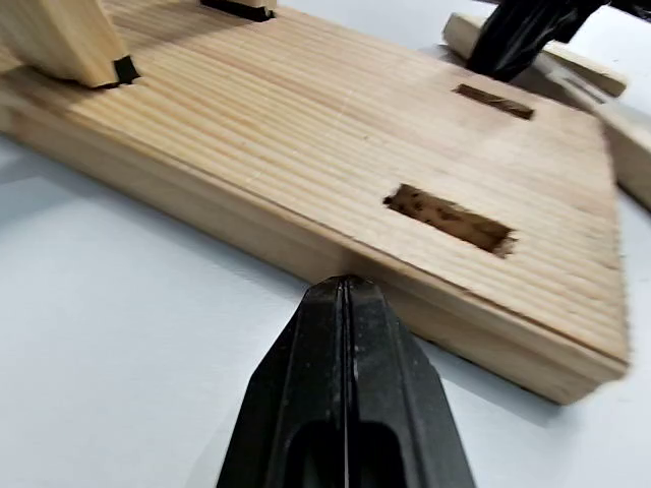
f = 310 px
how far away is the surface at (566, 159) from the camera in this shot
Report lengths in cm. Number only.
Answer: 12.0
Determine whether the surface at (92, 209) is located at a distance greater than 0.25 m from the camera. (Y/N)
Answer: N
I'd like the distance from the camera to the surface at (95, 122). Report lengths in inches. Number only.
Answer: 3.9
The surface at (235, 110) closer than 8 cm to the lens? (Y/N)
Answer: N
